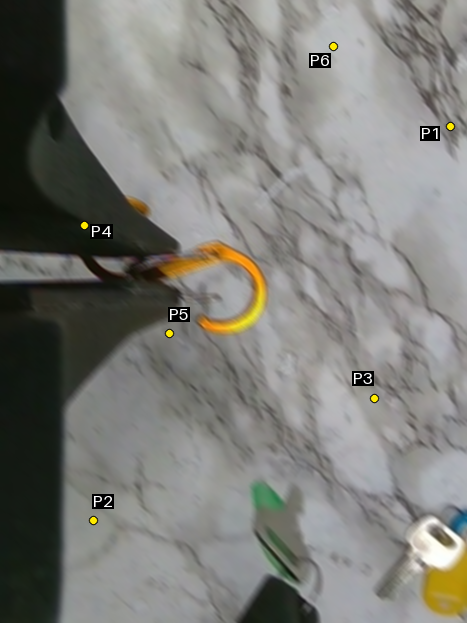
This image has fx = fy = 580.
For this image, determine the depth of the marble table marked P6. 229 mm
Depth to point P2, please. 270 mm
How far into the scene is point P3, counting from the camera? 272 mm
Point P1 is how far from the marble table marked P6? 60 mm
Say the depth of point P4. 86 mm
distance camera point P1 243 mm
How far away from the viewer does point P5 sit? 251 mm
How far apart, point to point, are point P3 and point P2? 142 mm
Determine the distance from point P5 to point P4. 167 mm
